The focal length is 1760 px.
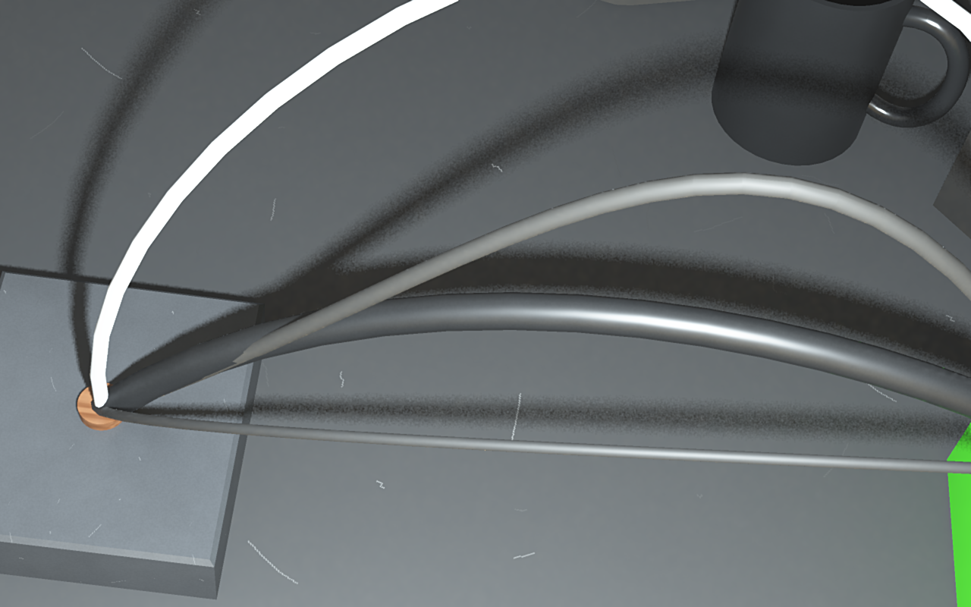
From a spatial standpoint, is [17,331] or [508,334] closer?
[17,331]

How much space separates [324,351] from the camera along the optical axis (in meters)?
0.768

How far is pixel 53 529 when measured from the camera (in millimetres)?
672

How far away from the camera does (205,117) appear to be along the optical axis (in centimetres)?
83.5

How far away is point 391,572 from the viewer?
2.337ft

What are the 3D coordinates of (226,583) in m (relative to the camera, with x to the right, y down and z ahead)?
(-0.104, 0.112, 0.703)

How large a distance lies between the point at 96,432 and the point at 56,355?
40 millimetres

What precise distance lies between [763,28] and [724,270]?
0.367ft

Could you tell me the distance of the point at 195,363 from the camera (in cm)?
66.2

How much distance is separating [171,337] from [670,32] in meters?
0.320

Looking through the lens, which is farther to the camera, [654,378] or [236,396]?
[654,378]

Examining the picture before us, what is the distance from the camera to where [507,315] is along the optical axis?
0.608m

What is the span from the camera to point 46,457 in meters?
0.689

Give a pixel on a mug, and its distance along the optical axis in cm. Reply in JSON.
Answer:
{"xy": [822, 74], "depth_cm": 79.8}

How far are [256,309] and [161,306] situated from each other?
0.039 m

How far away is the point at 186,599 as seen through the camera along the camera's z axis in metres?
0.697

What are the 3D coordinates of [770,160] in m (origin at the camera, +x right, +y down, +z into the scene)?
(0.138, -0.069, 0.852)

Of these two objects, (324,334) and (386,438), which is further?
(324,334)
